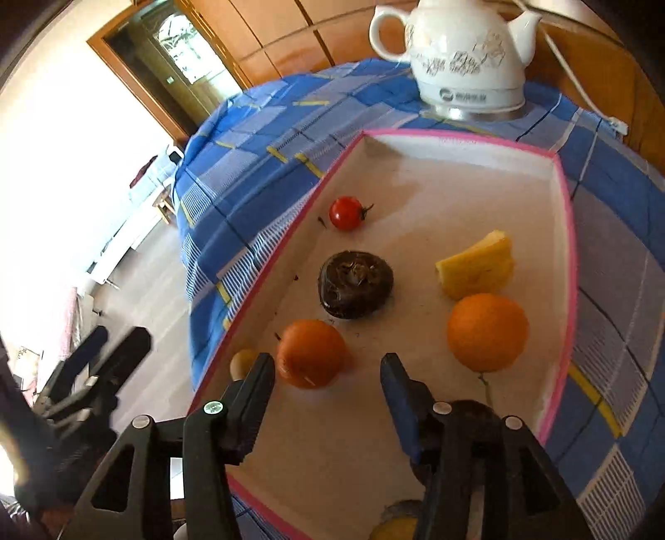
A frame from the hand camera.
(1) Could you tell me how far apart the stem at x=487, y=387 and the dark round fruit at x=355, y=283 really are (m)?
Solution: 0.093
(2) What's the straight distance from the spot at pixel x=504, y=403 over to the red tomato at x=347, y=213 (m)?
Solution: 0.159
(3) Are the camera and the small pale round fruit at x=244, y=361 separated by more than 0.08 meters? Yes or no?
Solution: Yes
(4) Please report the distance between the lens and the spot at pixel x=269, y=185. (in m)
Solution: 0.248
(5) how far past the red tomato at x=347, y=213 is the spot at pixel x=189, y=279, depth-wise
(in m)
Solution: 0.093
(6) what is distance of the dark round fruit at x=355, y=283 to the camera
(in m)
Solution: 0.141
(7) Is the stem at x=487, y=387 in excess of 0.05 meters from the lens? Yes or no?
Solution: Yes
